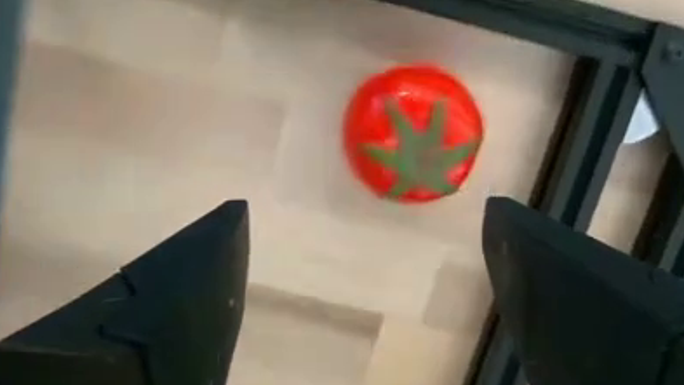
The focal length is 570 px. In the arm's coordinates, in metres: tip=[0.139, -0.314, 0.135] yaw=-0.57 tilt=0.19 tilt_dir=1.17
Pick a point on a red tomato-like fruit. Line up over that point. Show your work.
Red tomato-like fruit: pixel (411, 115)
Where the gripper would land: (363, 136)
Offset right in the image ≈ 0.017 m
Offset up in the image ≈ 0.009 m
Image right, in the arm's axes = (cos(yaw), sin(yaw)) = (cos(-0.57), sin(-0.57)) = (0.842, -0.540)
Image up, in the arm's axes = (-sin(yaw), cos(yaw)) = (0.540, 0.842)
Move = offset right × image right + offset up × image up = 0.017 × (0.842, -0.540) + 0.009 × (0.540, 0.842) = (0.019, -0.002) m
Target = tip + move = (0.139, -0.314) + (0.019, -0.002) = (0.158, -0.316) m
Distance to move = √(0.019² + (-0.002)²) = 0.019 m
Lined up before the move (within 0.02 m)? 0.019 < 0.02, so yes
